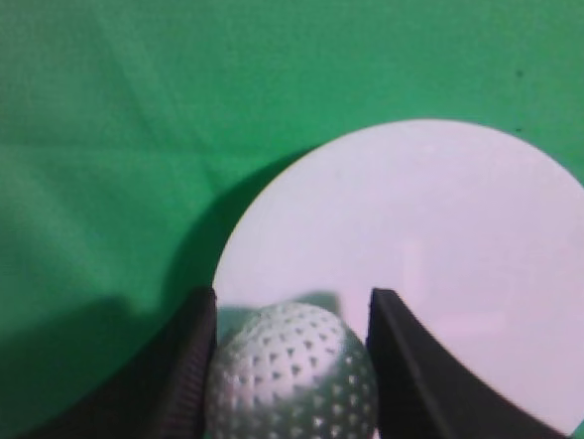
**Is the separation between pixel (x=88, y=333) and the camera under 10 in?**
Yes.

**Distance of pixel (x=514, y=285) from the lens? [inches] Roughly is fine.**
6 in.

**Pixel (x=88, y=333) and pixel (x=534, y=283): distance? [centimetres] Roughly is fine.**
15 cm.

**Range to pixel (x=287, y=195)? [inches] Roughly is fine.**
6 in.

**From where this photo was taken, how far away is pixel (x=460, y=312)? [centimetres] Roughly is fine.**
15 cm.

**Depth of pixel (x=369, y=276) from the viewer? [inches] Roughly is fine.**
6 in.

